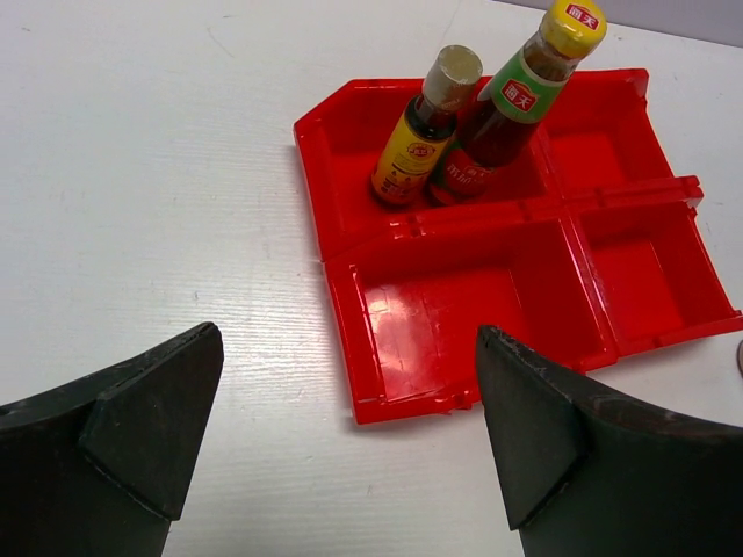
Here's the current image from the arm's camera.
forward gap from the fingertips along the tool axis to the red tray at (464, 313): 14.1 centimetres
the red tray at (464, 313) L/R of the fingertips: Right
